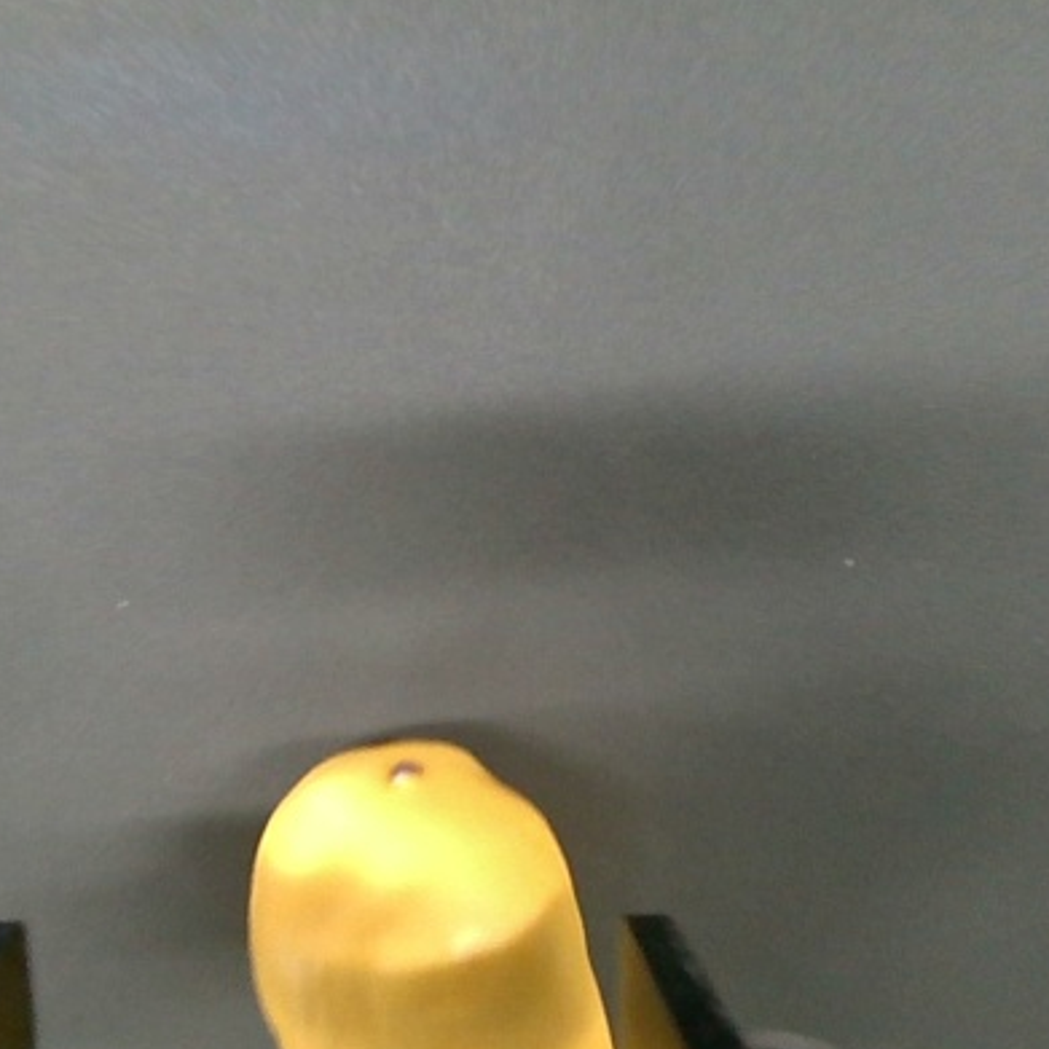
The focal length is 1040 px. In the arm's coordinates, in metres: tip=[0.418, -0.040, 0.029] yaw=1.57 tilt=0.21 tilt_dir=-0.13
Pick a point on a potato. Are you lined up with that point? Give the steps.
Potato: at (425, 977)
Spot straight below the gripper: (329, 989)
Offset right in the picture ≈ 0.015 m
Offset up in the picture ≈ 0.007 m
Picture right, in the arm's axes = (cos(yaw), sin(yaw)) = (cos(1.57), sin(1.57)) = (0.001, 1.000)
Picture up, in the arm's axes = (-sin(yaw), cos(yaw)) = (-1.000, 0.001)
Move = offset right · picture right + offset up · picture up = 0.015 · (0.001, 1.000) + 0.007 · (-1.000, 0.001) = (-0.007, 0.015) m
Goal = tip + move = (0.418, -0.040) + (-0.007, 0.015) = (0.411, -0.025) m
Length of the move = √((-0.007)² + 0.015²) = 0.017 m
Lined up (within 0.02 m)? 0.017 < 0.02, so yes
